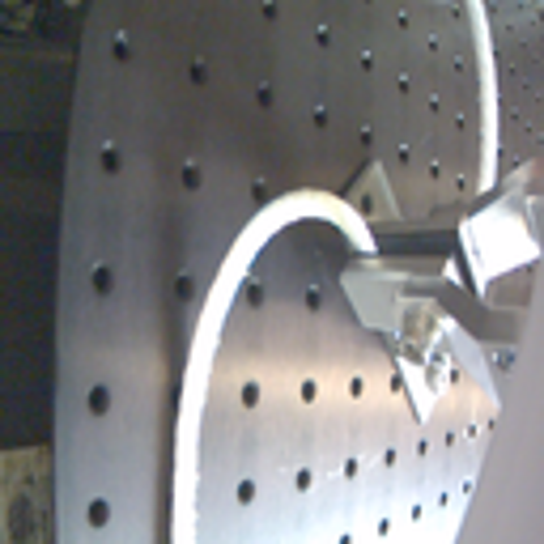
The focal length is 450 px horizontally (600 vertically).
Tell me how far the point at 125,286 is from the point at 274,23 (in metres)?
0.085

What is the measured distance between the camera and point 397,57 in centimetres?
18.7

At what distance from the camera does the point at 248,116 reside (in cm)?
14.2

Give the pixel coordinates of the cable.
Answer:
[210,316]

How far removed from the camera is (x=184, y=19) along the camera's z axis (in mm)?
129

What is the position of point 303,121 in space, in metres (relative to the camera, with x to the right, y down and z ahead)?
(0.012, -0.041, 0.155)

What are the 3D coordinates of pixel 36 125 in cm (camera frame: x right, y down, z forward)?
(-14.2, -6.9, 24.7)

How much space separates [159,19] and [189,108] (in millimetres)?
22

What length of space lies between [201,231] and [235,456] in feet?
0.177

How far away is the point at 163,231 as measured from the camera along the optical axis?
12.6 centimetres

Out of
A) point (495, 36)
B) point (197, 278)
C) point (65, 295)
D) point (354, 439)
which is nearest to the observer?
point (65, 295)

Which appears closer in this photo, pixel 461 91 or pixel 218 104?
pixel 218 104

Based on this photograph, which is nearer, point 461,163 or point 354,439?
point 354,439

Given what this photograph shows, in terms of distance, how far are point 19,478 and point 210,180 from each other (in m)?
0.308

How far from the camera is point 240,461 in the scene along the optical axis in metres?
0.140

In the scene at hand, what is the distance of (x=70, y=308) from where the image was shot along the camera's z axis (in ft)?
0.361

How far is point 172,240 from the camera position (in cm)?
12.7

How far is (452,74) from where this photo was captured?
215mm
